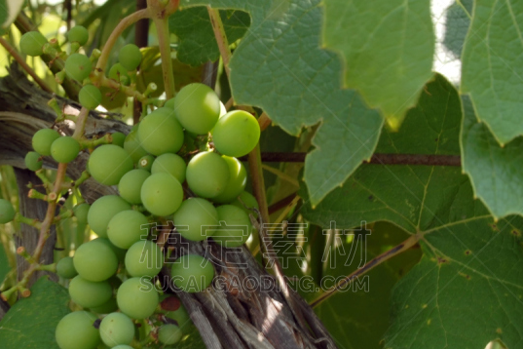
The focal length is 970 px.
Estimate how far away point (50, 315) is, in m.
0.32
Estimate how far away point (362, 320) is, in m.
0.41
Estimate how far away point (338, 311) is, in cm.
40.6
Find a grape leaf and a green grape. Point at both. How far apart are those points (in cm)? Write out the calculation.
Grape leaf: at (459, 278), depth ~ 34.1 cm
Green grape: at (197, 108), depth ~ 28.4 cm
Offset across the image ~ 10.2 cm
Depth offset = 34.1 - 28.4 = 5.7 cm
Total distance = sqrt(offset across the image**2 + depth offset**2) = sqrt(10.2**2 + 5.7**2) = 11.7 cm
